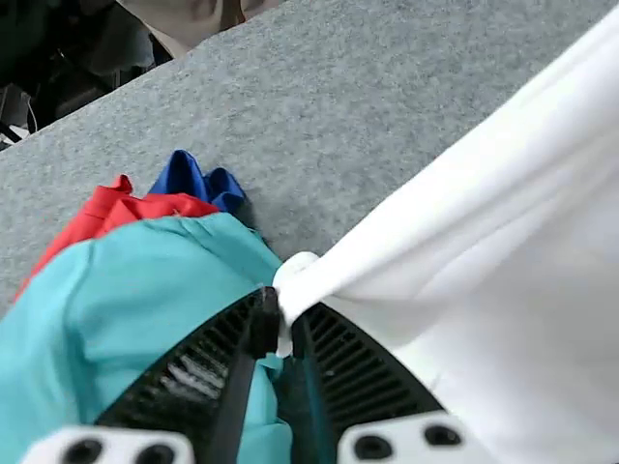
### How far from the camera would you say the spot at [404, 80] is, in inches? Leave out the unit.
11.5

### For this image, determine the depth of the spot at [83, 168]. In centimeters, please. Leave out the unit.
44.5

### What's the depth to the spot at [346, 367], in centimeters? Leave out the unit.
9.6

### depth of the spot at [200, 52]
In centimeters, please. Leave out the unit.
42.1

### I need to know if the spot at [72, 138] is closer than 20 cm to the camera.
no

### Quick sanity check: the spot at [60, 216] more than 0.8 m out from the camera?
no

